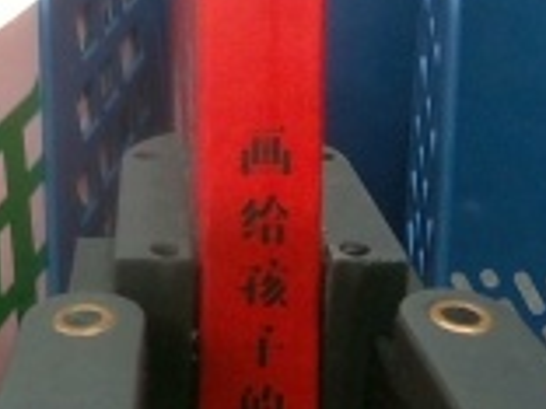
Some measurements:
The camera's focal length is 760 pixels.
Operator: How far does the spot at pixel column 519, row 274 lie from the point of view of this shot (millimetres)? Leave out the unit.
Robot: 279
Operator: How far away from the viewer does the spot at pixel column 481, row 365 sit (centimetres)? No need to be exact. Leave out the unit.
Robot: 7
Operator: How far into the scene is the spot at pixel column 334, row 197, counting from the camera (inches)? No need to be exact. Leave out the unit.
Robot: 4
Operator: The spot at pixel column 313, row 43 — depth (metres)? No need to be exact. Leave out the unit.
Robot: 0.07
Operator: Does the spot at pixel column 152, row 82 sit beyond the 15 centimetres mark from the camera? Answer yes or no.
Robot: yes
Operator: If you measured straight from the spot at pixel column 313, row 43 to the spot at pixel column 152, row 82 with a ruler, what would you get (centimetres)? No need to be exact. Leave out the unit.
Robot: 17
